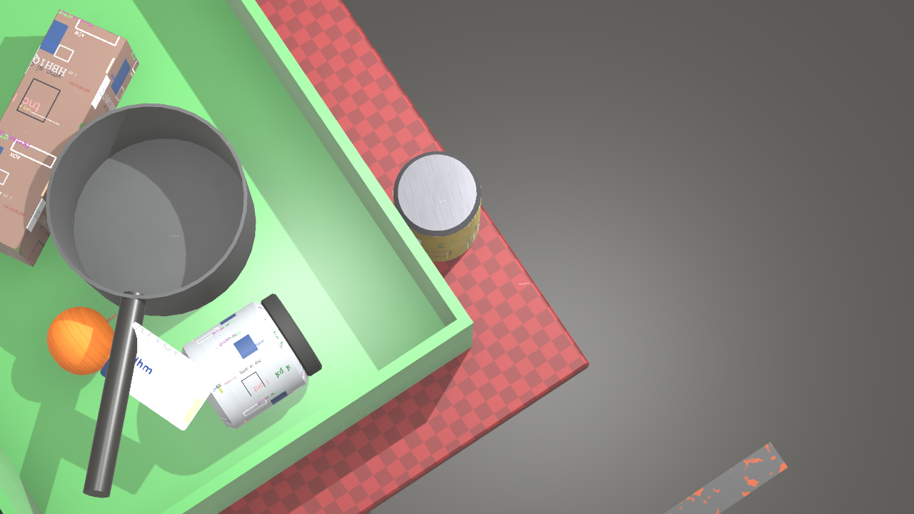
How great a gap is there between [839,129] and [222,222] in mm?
1026

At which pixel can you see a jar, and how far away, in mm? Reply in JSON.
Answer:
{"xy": [253, 360], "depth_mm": 1546}

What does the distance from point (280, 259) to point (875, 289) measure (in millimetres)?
977

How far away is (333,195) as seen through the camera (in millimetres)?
1662

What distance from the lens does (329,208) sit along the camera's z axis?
1.659 m

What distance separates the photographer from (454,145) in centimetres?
238.3

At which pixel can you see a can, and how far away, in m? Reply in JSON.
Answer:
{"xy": [440, 203], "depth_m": 1.550}

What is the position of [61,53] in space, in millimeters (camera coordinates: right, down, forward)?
(-344, -178, 1615)

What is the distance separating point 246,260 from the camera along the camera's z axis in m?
1.643

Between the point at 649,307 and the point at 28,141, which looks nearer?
the point at 28,141

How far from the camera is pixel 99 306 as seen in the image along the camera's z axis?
1640 mm

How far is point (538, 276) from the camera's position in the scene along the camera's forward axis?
234.7cm

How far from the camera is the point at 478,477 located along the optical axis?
2.293 m

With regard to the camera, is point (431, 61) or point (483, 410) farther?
point (431, 61)

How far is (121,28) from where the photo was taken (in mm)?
1694

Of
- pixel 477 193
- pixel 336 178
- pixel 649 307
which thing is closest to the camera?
pixel 477 193

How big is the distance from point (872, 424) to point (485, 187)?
0.568m

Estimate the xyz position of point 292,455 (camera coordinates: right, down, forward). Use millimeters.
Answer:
(-139, 168, 1568)

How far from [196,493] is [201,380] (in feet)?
0.330
